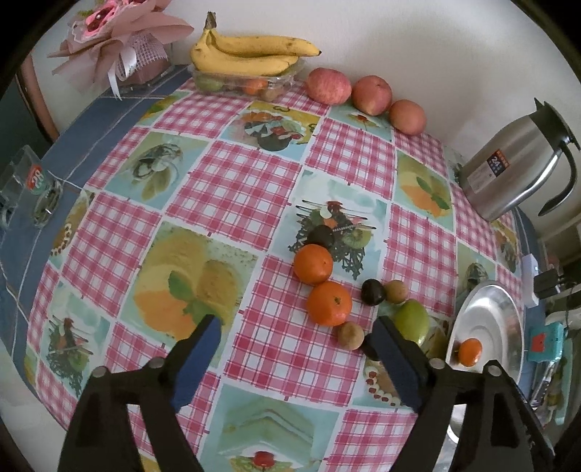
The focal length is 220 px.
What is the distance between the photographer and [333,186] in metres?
0.257

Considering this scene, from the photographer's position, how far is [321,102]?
314mm

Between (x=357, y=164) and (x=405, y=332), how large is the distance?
21.6 cm

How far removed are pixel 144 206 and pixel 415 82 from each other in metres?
0.486

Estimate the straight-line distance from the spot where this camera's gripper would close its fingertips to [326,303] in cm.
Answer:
5.4

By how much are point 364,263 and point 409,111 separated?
293 millimetres

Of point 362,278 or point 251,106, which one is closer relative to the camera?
point 362,278

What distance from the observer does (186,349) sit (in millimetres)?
71

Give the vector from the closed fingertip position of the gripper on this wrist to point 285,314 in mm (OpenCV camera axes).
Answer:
(-8, 19, 68)

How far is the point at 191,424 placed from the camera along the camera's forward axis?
144mm

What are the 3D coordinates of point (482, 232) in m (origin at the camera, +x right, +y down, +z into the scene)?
(0.329, -0.041, 0.287)

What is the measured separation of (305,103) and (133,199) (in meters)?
0.305

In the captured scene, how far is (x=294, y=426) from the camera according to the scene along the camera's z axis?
0.161 meters

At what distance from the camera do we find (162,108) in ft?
0.867

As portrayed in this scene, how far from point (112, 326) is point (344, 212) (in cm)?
28.2

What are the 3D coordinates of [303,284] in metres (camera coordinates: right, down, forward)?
(0.008, 0.028, 0.211)

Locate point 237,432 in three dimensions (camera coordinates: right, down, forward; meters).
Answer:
(-0.051, 0.160, 0.150)

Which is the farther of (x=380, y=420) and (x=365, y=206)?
(x=365, y=206)

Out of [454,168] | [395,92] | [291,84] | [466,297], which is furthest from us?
[454,168]

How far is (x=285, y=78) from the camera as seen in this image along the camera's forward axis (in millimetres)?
262

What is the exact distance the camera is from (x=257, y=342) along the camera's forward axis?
0.610 ft

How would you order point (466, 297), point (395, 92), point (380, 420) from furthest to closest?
point (395, 92), point (466, 297), point (380, 420)

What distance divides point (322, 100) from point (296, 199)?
0.213 meters

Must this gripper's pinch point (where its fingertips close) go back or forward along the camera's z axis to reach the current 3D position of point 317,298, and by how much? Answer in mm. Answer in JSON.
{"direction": "forward", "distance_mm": 51}

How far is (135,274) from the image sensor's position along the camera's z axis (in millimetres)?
184

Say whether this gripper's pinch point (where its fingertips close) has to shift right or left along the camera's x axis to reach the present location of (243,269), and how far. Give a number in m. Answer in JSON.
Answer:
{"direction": "left", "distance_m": 0.047}
